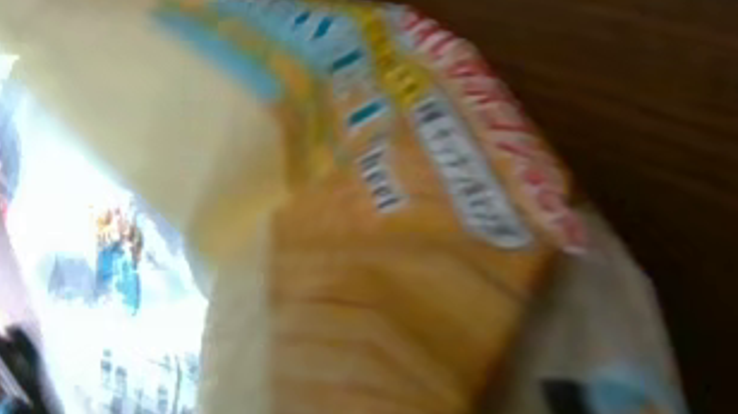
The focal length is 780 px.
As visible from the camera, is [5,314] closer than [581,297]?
No

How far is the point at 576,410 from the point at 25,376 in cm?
55.4

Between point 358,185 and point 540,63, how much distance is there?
3.5cm

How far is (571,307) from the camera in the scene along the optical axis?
75 millimetres

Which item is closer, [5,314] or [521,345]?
[521,345]

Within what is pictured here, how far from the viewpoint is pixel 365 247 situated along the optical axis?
0.079 metres

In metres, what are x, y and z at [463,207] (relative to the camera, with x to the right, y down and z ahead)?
(0.010, 0.000, 0.082)

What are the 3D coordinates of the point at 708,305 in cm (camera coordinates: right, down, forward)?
(4.4, 1.3, 9.6)

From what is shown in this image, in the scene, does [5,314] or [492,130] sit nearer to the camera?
[492,130]

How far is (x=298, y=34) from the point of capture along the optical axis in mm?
109

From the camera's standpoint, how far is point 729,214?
8.8 cm

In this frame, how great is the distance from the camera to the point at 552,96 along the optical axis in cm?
10.5

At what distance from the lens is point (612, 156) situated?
3.94 inches

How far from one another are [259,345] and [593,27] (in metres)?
0.056

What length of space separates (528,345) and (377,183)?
0.025 m

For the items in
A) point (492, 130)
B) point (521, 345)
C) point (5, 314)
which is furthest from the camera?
point (5, 314)

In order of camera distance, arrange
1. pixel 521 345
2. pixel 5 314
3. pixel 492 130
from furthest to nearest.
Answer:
pixel 5 314 > pixel 492 130 > pixel 521 345

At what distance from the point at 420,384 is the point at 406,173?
0.026 m

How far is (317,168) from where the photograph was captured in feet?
0.300

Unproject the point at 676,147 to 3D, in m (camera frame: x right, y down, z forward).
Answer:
(0.038, -0.007, 0.091)

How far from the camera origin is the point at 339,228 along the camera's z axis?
8.2 cm

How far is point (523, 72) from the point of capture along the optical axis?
10.7 cm
